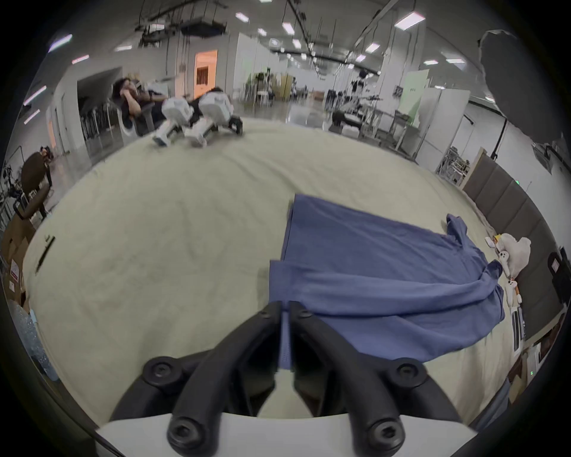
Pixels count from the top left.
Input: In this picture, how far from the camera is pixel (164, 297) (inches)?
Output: Close to 6in.
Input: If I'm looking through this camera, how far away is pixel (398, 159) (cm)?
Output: Somewhere near 72cm.
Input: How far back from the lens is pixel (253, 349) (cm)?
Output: 6cm from the camera.
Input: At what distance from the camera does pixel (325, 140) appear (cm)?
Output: Close to 65cm.
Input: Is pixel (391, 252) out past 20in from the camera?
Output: nope
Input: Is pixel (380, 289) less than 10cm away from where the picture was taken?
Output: nope
